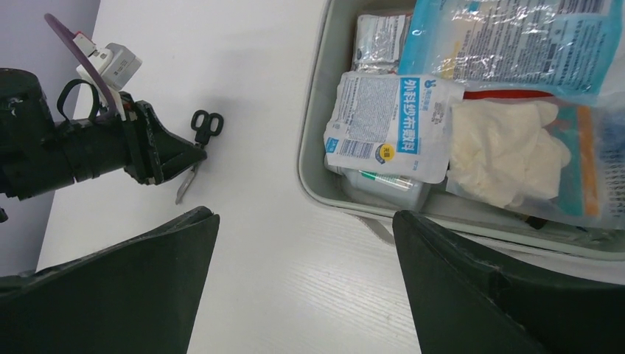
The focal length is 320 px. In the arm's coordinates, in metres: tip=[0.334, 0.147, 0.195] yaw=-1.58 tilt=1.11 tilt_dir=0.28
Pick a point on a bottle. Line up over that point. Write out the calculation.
Bottle: at (402, 191)
Where the gripper would land: (377, 219)
Error right in the picture ≈ 0.013 m
Error up in the picture ≈ 0.024 m
Picture right, in the arm's axes = (cos(yaw), sin(yaw)) = (cos(-1.58), sin(-1.58)) = (-0.009, -1.000)
Picture up, in the arm's axes = (-sin(yaw), cos(yaw)) = (1.000, -0.009)
Move = error right × picture right + error up × picture up = 0.013 × (-0.009, -1.000) + 0.024 × (1.000, -0.009) = (0.024, -0.013) m
Target = tip + move = (0.334, 0.147) + (0.024, -0.013) = (0.358, 0.134) m
Distance to move = √(0.024² + (-0.013)²) = 0.027 m
Lined up already (within 0.02 m)? 0.027 ≥ 0.02, so no
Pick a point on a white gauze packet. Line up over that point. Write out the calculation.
White gauze packet: at (387, 136)
Where the gripper would land: (377, 219)
Error right in the picture ≈ 0.002 m
Error up in the picture ≈ 0.071 m
Picture right, in the arm's axes = (cos(yaw), sin(yaw)) = (cos(-1.58), sin(-1.58)) = (-0.009, -1.000)
Picture up, in the arm's axes = (-sin(yaw), cos(yaw)) = (1.000, -0.009)
Move = error right × picture right + error up × picture up = 0.002 × (-0.009, -1.000) + 0.071 × (1.000, -0.009) = (0.071, -0.003) m
Target = tip + move = (0.334, 0.147) + (0.071, -0.003) = (0.405, 0.144) m
Distance to move = √(0.071² + (-0.003)²) = 0.071 m
Lined up already (within 0.02 m)? 0.071 ≥ 0.02, so no
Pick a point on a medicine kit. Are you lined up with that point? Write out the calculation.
Medicine kit: at (571, 91)
Where the gripper would land: (377, 219)
Error right in the picture ≈ 0.134 m
Error up in the picture ≈ 0.092 m
Picture right, in the arm's axes = (cos(yaw), sin(yaw)) = (cos(-1.58), sin(-1.58)) = (-0.009, -1.000)
Picture up, in the arm's axes = (-sin(yaw), cos(yaw)) = (1.000, -0.009)
Move = error right × picture right + error up × picture up = 0.134 × (-0.009, -1.000) + 0.092 × (1.000, -0.009) = (0.091, -0.135) m
Target = tip + move = (0.334, 0.147) + (0.091, -0.135) = (0.425, 0.012) m
Distance to move = √(0.091² + (-0.135)²) = 0.163 m
Lined up (within 0.02 m)? 0.163 ≥ 0.02, so no
